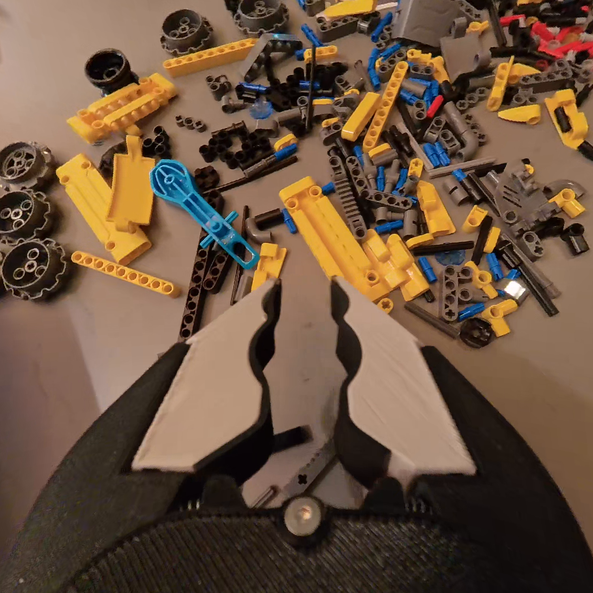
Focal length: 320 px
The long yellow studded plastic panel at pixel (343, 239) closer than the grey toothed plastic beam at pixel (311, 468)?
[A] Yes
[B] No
[B]
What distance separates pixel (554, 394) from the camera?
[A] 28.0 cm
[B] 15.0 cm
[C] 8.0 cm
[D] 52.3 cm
[B]
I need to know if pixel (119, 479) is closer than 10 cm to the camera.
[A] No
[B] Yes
[B]
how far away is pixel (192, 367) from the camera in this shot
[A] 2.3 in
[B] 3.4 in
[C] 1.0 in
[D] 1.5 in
[B]
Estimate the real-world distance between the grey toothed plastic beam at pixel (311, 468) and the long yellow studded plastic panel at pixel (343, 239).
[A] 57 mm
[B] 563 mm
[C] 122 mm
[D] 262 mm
[C]
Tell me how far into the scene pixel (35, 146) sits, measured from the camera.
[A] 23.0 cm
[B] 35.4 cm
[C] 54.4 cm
[A]
